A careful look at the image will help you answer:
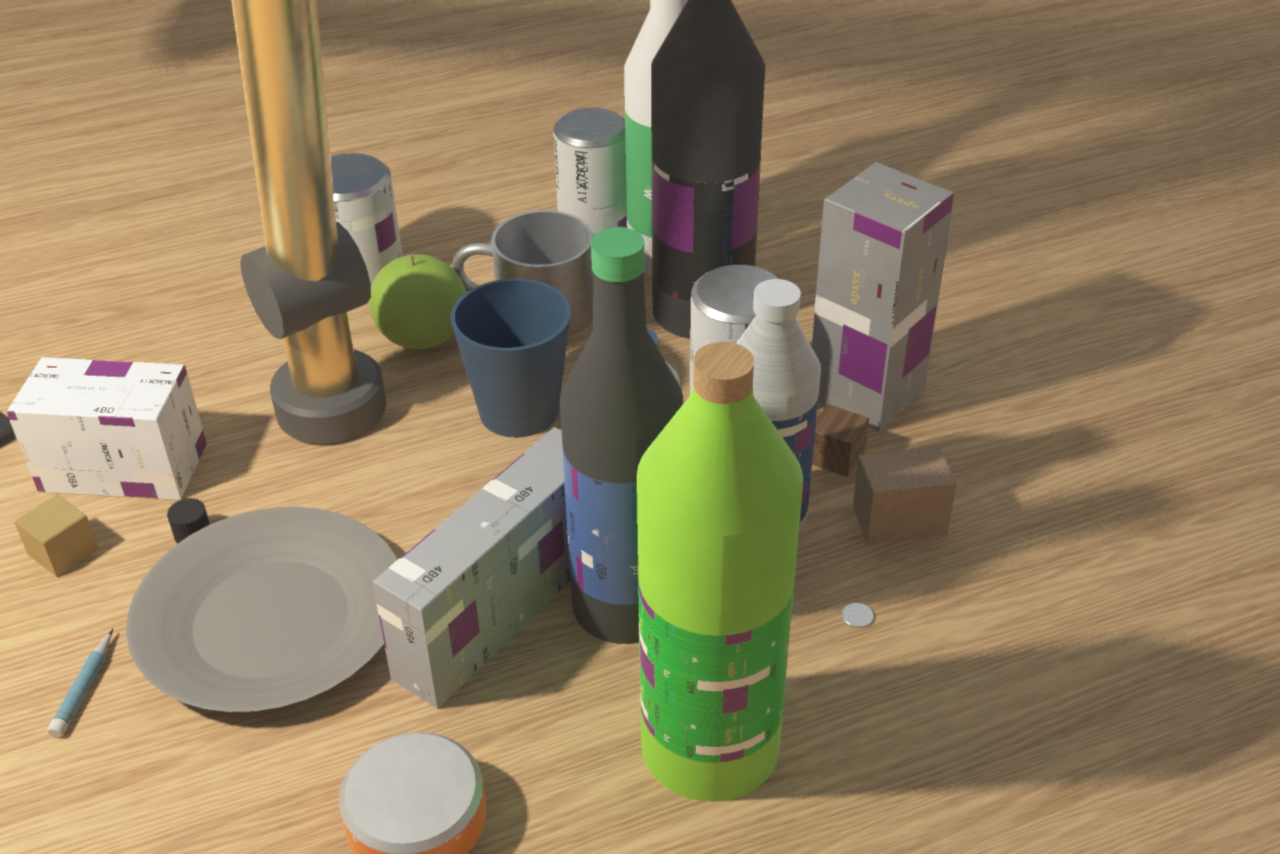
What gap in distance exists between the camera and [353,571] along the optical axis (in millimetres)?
1030

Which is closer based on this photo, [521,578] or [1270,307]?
[521,578]

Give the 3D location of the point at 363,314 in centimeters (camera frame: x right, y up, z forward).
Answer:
(-24.1, 9.8, 127.3)

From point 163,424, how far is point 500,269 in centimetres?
30.6

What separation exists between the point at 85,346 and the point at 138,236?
0.549 feet

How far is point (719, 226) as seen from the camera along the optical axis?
45.91 inches

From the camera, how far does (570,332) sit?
1.244 m

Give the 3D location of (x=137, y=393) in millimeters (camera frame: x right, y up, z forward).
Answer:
(-368, 25, 1068)

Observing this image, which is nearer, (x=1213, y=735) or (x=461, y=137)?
(x=1213, y=735)

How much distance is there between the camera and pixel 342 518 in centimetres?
105.4

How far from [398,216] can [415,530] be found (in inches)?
16.76

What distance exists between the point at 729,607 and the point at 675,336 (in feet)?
1.637

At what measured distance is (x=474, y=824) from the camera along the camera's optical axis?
85.8 cm

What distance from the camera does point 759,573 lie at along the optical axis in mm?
767

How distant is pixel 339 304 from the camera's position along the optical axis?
1.081 m

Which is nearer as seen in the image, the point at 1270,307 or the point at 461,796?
the point at 461,796

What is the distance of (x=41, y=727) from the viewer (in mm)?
942
